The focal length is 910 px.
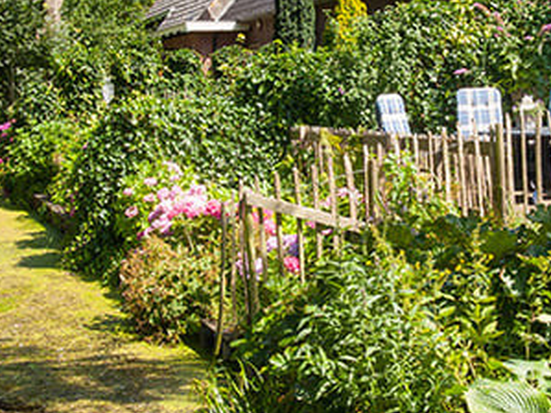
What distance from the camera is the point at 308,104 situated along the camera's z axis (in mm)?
10240

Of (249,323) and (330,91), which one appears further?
(330,91)

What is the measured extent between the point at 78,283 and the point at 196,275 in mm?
2453

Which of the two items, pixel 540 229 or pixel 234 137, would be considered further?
pixel 234 137

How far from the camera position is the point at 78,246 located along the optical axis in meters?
9.34

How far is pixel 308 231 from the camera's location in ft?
21.1

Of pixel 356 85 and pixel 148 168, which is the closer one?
pixel 148 168

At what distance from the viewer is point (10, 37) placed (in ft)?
62.7

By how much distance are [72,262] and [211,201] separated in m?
2.29

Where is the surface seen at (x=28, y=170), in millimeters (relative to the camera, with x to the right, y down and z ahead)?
(-3600, -550, 13934)

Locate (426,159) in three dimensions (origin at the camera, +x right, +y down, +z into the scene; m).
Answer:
(1.14, -0.35, 6.72)

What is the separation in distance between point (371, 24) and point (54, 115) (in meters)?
5.81

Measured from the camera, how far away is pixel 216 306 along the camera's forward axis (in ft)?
20.1

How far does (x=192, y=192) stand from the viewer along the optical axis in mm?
7649

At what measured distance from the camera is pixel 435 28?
504 inches

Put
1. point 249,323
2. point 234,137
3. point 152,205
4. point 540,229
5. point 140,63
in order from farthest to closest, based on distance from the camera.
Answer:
point 140,63
point 234,137
point 152,205
point 249,323
point 540,229

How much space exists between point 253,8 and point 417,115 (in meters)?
13.0

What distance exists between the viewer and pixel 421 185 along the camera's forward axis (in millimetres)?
6044

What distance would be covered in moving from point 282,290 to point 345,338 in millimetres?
1387

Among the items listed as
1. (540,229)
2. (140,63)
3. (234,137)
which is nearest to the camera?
(540,229)

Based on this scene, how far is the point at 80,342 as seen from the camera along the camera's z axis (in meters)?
6.49

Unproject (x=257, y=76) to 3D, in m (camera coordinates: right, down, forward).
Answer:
(-0.19, -1.44, 10.04)

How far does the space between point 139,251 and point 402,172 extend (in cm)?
249
